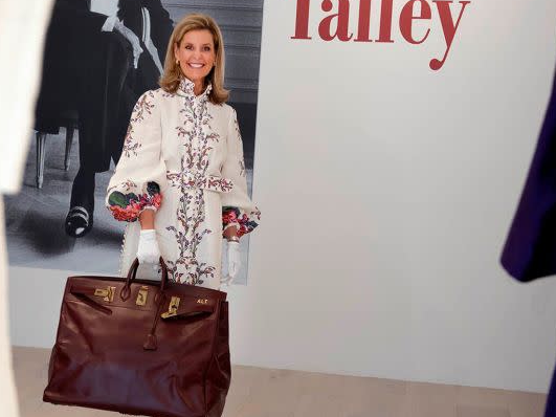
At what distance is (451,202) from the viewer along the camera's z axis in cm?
512

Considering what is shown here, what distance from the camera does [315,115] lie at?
5150 mm

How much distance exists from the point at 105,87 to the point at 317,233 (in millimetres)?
1340

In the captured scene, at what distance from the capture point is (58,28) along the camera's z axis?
209 inches

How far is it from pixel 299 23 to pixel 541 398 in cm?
217

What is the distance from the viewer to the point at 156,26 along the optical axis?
5.20 metres

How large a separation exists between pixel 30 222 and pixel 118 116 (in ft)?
2.44

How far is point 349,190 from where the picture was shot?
5.16 metres

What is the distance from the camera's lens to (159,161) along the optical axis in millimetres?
3593

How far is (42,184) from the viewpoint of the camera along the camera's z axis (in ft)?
17.5

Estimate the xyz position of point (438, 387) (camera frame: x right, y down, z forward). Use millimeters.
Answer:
(784, 878, 5094)

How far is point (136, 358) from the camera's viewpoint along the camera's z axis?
3.20m

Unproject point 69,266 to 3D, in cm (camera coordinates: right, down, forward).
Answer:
(-111, 31, 536)

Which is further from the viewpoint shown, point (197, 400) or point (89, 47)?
point (89, 47)

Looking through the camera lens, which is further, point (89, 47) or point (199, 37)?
point (89, 47)

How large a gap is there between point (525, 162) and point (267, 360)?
5.29ft

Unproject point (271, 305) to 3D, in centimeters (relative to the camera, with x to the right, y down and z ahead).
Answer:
(-3, 50, 524)

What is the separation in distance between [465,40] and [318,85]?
74 cm

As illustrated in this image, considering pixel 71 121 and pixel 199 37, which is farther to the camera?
pixel 71 121

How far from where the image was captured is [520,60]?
5.03 meters

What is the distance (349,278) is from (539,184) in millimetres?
3544
